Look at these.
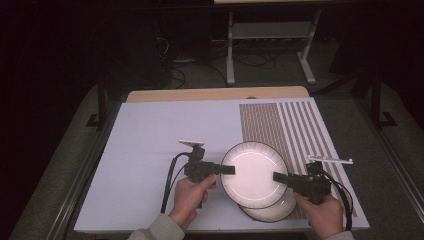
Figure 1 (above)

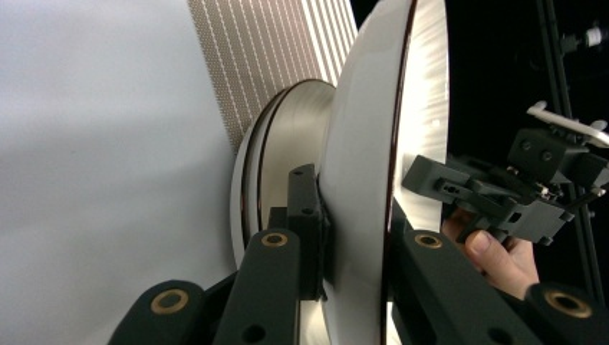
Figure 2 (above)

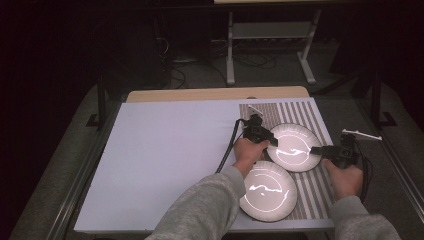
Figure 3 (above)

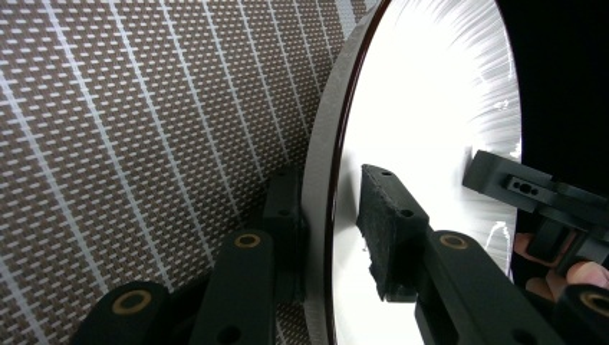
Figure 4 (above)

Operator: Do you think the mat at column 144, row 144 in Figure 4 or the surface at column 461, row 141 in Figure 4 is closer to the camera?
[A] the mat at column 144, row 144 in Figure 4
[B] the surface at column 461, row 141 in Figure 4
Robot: [A]
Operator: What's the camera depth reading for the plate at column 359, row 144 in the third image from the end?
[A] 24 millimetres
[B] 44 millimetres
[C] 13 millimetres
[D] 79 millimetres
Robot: [D]
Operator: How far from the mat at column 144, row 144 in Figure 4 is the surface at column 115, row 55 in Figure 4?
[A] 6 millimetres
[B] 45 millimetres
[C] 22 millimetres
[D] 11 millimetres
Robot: [C]
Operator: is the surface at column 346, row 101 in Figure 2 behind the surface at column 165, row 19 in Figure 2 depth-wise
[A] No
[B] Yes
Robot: [A]
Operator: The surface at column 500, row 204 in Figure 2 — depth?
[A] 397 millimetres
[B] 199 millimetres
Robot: [B]
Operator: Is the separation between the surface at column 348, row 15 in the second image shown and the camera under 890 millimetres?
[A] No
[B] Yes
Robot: [B]
